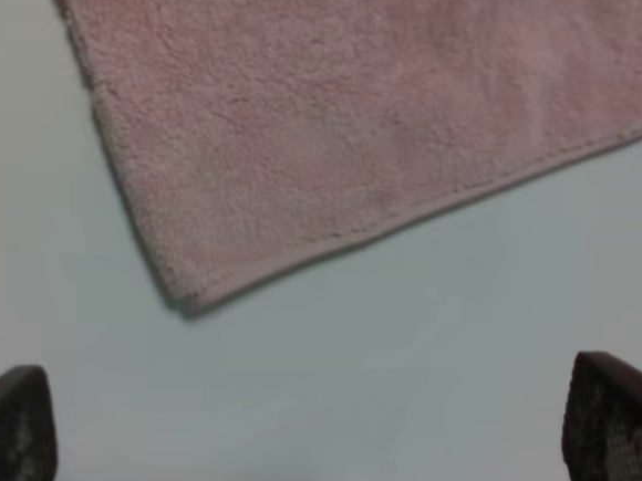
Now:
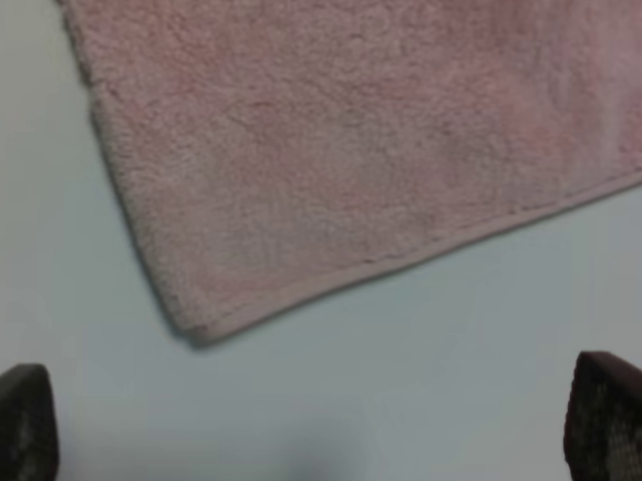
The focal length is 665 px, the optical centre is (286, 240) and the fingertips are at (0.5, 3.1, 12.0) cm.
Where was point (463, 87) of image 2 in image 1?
[408, 83]
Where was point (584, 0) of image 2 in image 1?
[507, 7]
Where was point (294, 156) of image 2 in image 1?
[268, 144]
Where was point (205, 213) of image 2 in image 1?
[193, 195]
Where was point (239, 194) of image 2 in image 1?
[223, 177]
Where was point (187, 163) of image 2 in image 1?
[177, 151]
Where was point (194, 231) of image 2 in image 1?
[184, 211]
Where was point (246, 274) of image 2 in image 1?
[230, 247]
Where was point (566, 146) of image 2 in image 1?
[498, 132]
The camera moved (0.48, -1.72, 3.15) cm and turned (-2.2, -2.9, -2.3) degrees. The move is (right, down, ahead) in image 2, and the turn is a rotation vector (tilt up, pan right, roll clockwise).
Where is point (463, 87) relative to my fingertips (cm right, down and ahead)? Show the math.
In image 1: (408, 83)
Lens distortion: small
Without the rotation = (408, 83) rotated by (2.2, 2.9, 2.3) degrees = (451, 60)
Shift in y = 60 - 87 = -27 px
Pixels from centre = 60 - 240 = -180 px
Depth = (focal length * move down - pixels from centre * move ahead) / shift = (665 * (-1.72) - (-180) * 3.15) / (-27) = (-1143.8 - (-567)) / (-27) = -576.8 / (-27) = 21.4 cm
Right of the camera = (x - centre x) * depth / focal length = (463 - 286) * 21.4 / 665 = 5.7 cm
Down from the camera = (y - centre y) * depth / focal length = (87 - 240) * 21.4 / 665 = -4.9 cm
Offset = (right, down, depth) - fingertips = (5.7, -4.9, 21.4) - (0.5, 3.1, 12.0) = (5.2, -8.0, 9.4) cm
Between the fingers? no
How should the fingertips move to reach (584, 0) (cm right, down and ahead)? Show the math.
In image 1: (507, 7)
Lens distortion: small
Without the rotation = (507, 7) rotated by (2.2, 2.9, 2.3) degrees = (559, -17)
Shift in x = 559 - 584 = -25 px
Pixels from centre = 559 - 286 = 273 px
Depth = (focal length * move right - pixels from centre * move ahead) / shift = (665 * 0.48 - 273 * 3.15) / (-25) = (319.2 - 859.95) / (-25) = -540.75 / (-25) = 21.6 cm
Right of the camera = (x - centre x) * depth / focal length = (584 - 286) * 21.6 / 665 = 9.7 cm
Down from the camera = (y - centre y) * depth / focal length = (0 - 240) * 21.6 / 665 = -7.8 cm
Offset = (right, down, depth) - fingertips = (9.7, -7.8, 21.6) - (0.5, 3.1, 12.0) = (9.2, -10.9, 9.6) cm
Between the fingers? no
